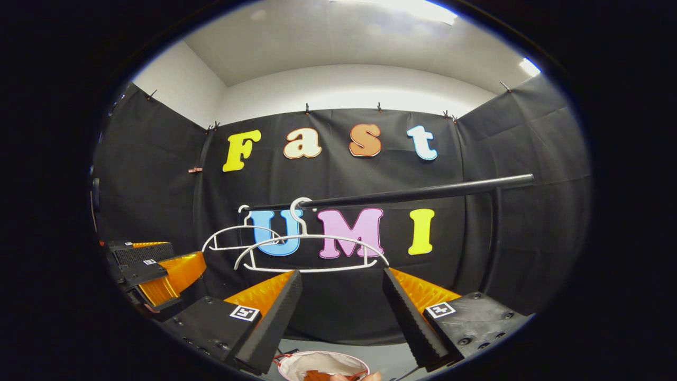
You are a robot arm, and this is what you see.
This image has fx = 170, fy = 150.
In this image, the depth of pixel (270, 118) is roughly 38.8 in.
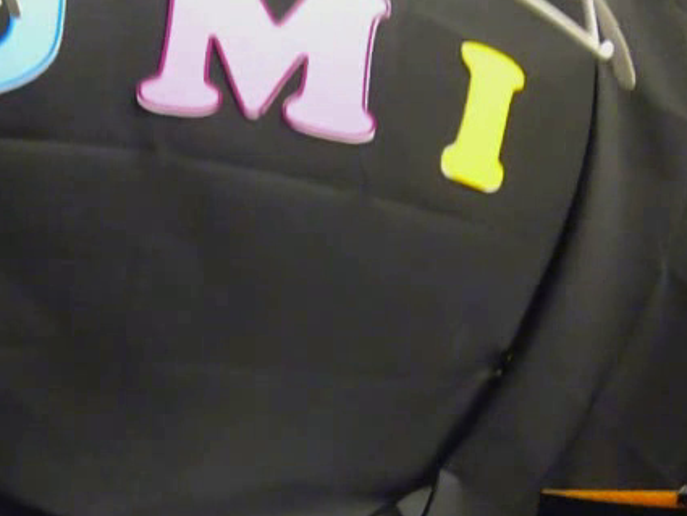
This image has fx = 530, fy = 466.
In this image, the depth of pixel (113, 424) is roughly 29.2 in.
